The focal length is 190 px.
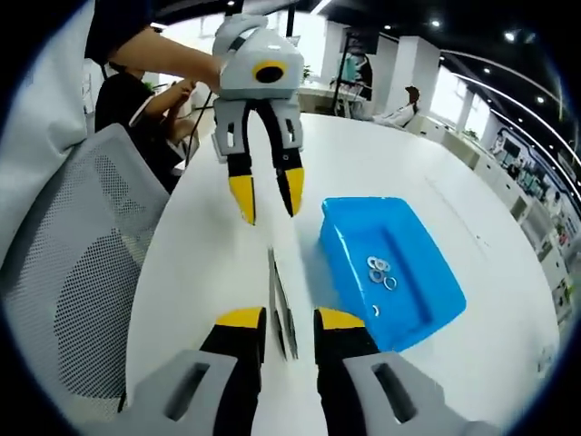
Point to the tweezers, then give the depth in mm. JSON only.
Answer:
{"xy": [280, 304], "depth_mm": 174}

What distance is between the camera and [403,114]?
1.67 metres

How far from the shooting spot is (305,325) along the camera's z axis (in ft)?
0.53

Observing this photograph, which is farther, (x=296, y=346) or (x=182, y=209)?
(x=182, y=209)

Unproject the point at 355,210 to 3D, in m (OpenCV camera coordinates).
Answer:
(0.075, -0.014, 0.223)

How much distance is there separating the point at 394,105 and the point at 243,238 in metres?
4.39

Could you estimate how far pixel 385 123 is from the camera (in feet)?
5.91

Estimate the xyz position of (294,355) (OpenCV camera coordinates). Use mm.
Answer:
(1, 117, 139)

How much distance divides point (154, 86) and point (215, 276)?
441.3 centimetres

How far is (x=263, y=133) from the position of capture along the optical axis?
0.49 m

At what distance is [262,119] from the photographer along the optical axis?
0.595 feet

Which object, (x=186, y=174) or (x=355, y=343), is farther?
(x=186, y=174)

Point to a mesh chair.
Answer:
(73, 264)

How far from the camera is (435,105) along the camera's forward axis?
288.2 cm

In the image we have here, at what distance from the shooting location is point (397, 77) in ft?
8.96

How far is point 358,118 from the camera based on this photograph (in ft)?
6.69

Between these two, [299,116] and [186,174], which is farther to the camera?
[186,174]

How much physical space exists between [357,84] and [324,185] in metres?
1.81

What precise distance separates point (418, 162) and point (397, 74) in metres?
4.05
